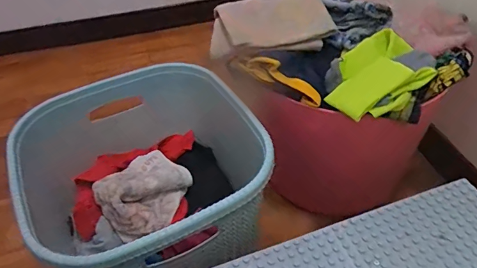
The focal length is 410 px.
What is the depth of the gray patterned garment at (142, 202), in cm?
83.1
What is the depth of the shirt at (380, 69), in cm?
74.8
